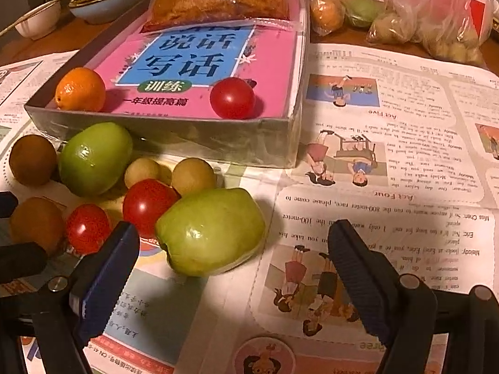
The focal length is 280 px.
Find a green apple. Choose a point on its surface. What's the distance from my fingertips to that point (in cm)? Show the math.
Where the fingertips would meet: at (238, 225), depth ≈ 12.9 cm
Green apple: at (214, 229), depth ≈ 11.3 cm
Ahead = object depth - fingertip depth = 11.3 - 12.9 = -1.6 cm
Right of the fingertips ≈ -1.0 cm
Down from the fingertips ≈ -0.3 cm
Distance = √(ahead² + right² + down²) = √((-1.6)² + (-1.0)² + (-0.3)²) = 1.9 cm
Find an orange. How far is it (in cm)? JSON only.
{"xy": [80, 91], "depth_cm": 19.0}
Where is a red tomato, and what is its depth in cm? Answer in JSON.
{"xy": [88, 225], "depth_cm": 13.3}
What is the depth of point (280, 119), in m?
0.144
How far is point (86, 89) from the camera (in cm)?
19.3
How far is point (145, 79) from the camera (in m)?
0.249
